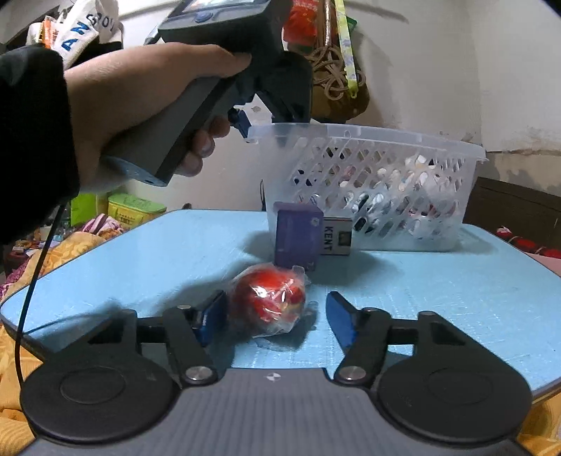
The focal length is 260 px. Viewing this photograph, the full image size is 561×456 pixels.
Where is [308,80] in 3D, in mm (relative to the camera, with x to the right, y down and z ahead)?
(24, -119, 175)

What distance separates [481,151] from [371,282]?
201 millimetres

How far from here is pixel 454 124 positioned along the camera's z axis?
1.01 meters

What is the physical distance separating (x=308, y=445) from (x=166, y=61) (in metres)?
0.14

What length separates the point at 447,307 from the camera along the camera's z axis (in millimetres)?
155

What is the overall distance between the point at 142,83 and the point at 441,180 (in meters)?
0.28

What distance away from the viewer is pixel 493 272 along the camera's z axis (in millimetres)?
207

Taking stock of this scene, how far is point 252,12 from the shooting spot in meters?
0.12

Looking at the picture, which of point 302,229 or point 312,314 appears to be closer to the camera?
point 312,314

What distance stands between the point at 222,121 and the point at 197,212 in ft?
0.97

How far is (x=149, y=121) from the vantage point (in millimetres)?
105

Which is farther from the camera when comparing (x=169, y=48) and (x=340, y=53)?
(x=340, y=53)

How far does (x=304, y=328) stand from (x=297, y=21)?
1.07m

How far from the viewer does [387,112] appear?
1029 millimetres

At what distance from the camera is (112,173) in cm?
11.0

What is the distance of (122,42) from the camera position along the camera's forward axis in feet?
2.85

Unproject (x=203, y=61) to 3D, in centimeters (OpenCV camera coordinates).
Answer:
(-3.9, -9.1, 11.0)

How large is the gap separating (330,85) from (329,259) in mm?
781

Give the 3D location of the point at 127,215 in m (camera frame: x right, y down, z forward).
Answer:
(-0.647, -0.086, 0.989)

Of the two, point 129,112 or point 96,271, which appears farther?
point 96,271

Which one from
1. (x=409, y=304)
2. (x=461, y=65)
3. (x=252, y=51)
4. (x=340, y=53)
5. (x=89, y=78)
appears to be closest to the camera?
(x=89, y=78)

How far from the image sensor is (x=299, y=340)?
0.418ft

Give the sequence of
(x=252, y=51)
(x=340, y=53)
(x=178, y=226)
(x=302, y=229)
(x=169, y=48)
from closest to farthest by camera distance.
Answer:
(x=169, y=48) < (x=252, y=51) < (x=302, y=229) < (x=178, y=226) < (x=340, y=53)
